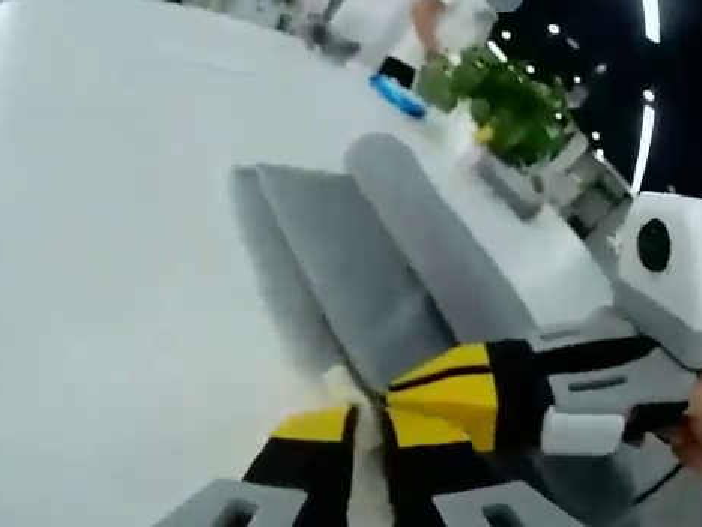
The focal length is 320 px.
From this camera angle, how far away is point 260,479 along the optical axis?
0.217 feet

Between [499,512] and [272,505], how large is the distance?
2.06 inches

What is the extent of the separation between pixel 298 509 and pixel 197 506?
0.025 m

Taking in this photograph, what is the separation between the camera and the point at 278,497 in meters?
0.059

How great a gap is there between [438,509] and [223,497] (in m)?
0.050

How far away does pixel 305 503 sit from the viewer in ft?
0.188

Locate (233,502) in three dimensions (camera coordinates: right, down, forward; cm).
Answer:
(-2.8, 5.5, 5.6)

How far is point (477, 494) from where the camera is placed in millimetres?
55

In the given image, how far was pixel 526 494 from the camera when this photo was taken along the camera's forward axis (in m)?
0.051

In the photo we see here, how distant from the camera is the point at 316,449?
0.081 metres

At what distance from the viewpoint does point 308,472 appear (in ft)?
0.231

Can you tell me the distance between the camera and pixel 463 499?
0.178ft

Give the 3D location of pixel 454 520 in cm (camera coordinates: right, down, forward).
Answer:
(2.1, 5.3, 4.8)

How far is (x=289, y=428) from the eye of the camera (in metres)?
0.093

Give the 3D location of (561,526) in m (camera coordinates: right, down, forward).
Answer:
(0.043, 0.053, 0.038)
